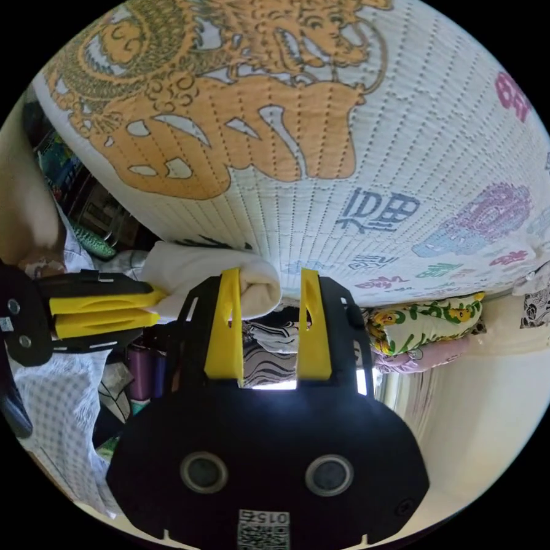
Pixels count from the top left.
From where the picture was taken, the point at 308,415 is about 4cm away.
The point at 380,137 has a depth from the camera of 7cm.
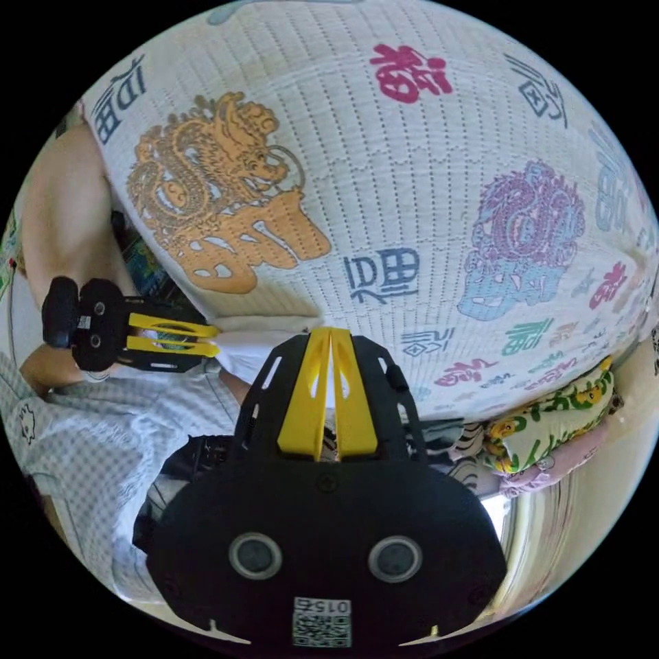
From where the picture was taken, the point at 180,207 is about 14cm away.
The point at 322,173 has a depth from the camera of 12cm.
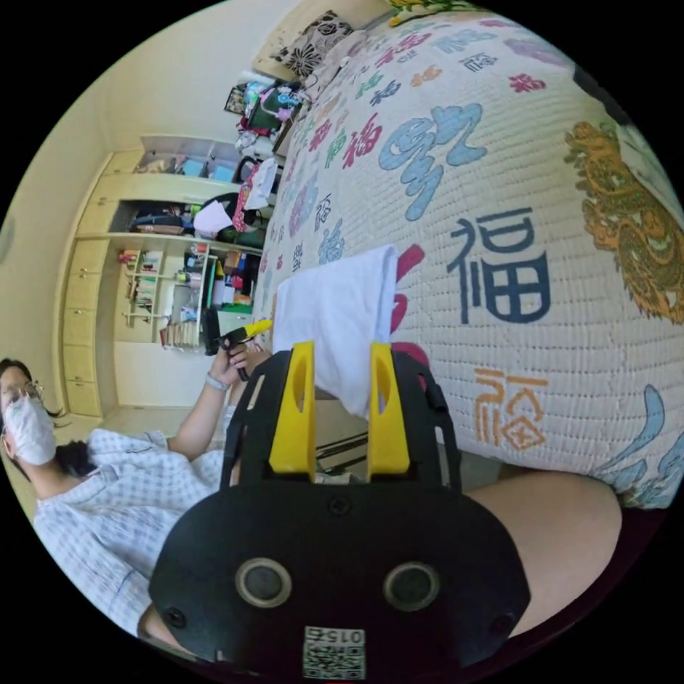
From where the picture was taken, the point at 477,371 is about 15cm away.
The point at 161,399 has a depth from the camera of 239cm.
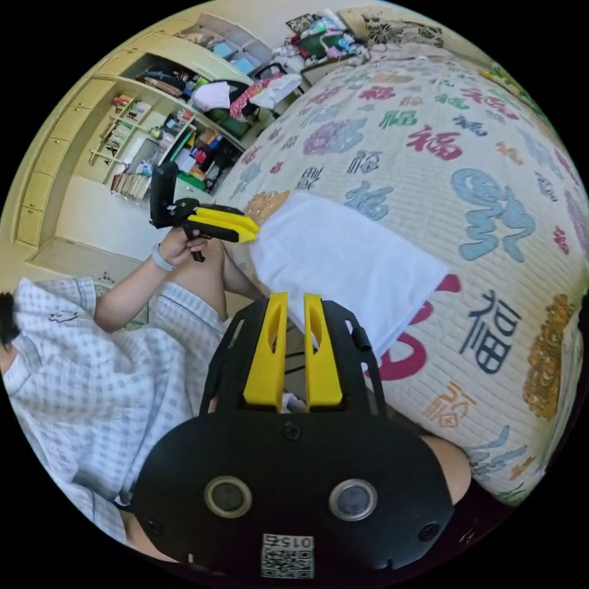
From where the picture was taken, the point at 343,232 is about 27cm away.
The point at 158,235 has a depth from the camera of 223cm.
